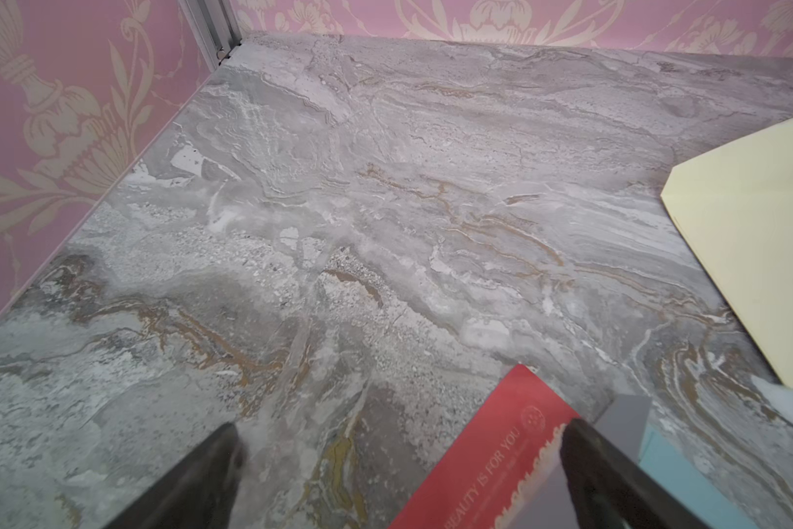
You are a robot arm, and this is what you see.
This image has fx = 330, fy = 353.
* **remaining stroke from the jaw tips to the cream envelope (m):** 0.137
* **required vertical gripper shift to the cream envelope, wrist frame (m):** 0.018 up
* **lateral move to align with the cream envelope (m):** 0.235 right
